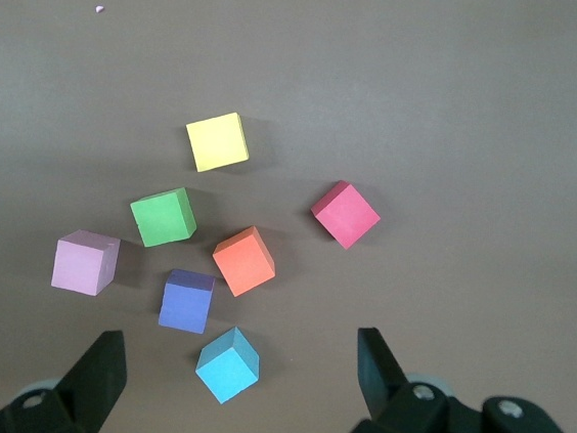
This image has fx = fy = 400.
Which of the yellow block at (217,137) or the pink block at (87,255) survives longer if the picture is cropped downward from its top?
the pink block
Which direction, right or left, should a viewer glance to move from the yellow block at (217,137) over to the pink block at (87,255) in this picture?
left
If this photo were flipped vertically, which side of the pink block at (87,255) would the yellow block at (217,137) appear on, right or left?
right
